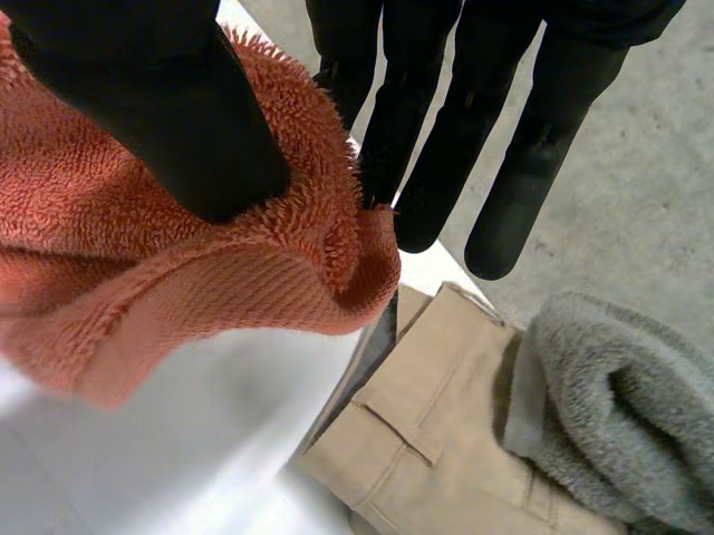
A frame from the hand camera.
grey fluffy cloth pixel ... x=625, y=411
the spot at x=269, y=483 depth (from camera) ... 0.251 m
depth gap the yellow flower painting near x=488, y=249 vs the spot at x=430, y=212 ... not visible
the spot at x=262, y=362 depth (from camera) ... 0.296 m
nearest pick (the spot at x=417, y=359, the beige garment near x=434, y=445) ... the beige garment near x=434, y=445
